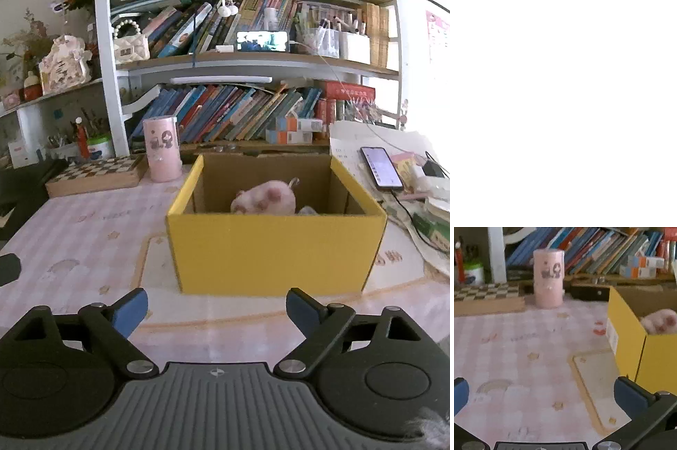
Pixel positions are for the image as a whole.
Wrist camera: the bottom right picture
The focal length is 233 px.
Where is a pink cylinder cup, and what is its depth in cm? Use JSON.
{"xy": [549, 277], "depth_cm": 62.9}
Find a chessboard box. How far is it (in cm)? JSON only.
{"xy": [476, 298], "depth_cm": 63.1}
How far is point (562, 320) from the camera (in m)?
0.59
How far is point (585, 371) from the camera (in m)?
0.41
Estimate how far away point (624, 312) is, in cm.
38.4
